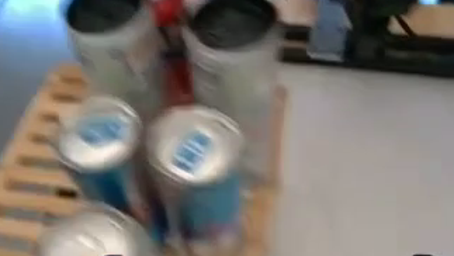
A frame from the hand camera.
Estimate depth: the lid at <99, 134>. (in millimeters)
I'd estimate 256 mm.
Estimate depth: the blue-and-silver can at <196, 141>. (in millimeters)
I'd estimate 249 mm.
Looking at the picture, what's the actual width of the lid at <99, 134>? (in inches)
Close to 1.8 in.
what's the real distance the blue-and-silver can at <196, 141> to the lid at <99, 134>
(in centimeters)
Best guess: 5.5 cm.
